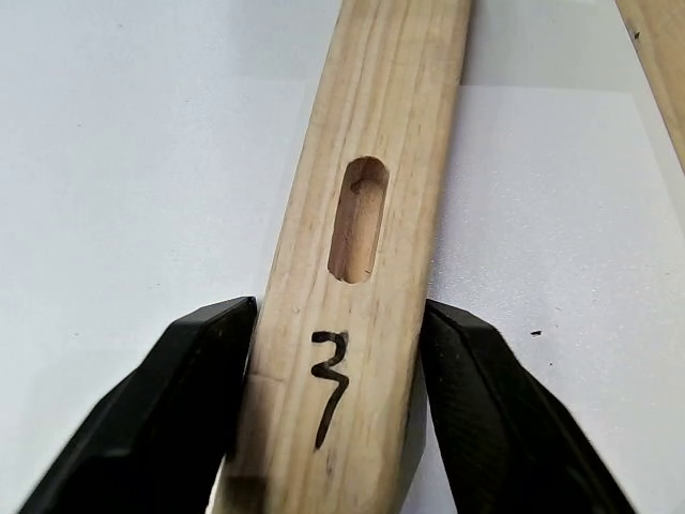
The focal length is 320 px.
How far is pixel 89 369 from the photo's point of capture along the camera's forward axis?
3.58 inches

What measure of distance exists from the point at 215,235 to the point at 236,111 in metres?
0.044

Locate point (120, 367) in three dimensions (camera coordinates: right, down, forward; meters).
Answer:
(-0.062, 0.025, 0.092)

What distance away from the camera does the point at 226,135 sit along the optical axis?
10.9cm

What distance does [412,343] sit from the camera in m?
0.079

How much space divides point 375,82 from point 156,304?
93mm

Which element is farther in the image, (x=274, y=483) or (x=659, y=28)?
(x=659, y=28)

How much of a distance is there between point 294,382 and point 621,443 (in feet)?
0.301

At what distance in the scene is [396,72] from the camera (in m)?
0.099

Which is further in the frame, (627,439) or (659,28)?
(659,28)

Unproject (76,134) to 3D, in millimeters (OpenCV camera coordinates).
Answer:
(-88, -48, 107)

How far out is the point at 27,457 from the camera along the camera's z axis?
0.279ft

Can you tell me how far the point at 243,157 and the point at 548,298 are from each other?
0.346 feet

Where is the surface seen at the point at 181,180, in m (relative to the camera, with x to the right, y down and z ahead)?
(-0.052, -0.032, 0.105)

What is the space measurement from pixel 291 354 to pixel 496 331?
0.153 feet

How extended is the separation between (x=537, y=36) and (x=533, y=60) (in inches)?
0.44

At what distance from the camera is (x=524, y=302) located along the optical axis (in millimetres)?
98

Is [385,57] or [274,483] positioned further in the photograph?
[385,57]

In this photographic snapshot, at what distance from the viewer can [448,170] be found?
107mm

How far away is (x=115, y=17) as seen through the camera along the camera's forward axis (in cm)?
11.7

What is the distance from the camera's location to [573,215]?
0.104m
